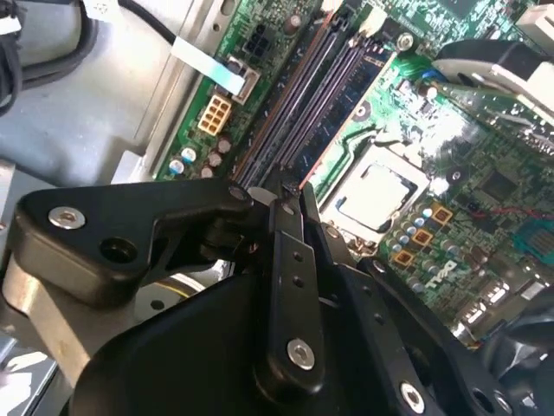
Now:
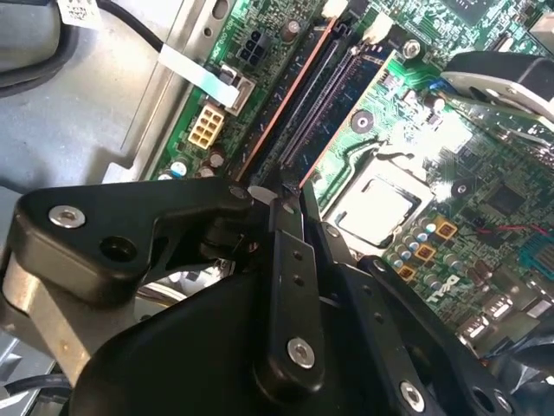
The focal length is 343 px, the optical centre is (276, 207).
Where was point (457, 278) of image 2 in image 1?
[454, 264]
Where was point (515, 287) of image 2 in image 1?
[510, 271]
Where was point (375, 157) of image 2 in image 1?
[372, 144]
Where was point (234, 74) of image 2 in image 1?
[240, 66]
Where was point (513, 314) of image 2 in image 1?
[509, 298]
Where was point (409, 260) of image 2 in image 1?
[407, 245]
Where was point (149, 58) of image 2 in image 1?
[162, 50]
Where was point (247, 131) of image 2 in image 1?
[252, 120]
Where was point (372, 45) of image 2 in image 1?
[369, 39]
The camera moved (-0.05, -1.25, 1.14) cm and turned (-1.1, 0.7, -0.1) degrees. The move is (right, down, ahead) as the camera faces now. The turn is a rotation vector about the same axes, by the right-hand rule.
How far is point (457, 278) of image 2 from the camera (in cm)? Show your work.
Same point in image 1: (454, 264)
Lens distortion: small
With the camera's turn undone = (454, 264) rotated by (1.1, -0.7, 0.1) degrees = (448, 257)
Disparity in y = 257 - 278 = -21 px
Pixels from centre = 257 - 207 = 50 px
Depth = (focal length * move down - pixels from centre * move ahead) / disparity = (343 * (-1.25) - 50 * 1.14) / (-21) = (-428.75 - 57) / (-21) = -485.75 / (-21) = 23.1 cm
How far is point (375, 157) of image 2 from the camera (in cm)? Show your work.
Same point in image 1: (372, 144)
Lens distortion: small
With the camera's turn undone = (372, 144) rotated by (1.1, -0.7, 0.1) degrees = (368, 138)
Disparity in y = 138 - 157 = -19 px
Pixels from centre = 138 - 207 = -69 px
Depth = (focal length * move down - pixels from centre * move ahead) / disparity = (343 * (-1.25) - (-69) * 1.14) / (-19) = (-428.75 - (-78.66)) / (-19) = -350.09 / (-19) = 18.4 cm
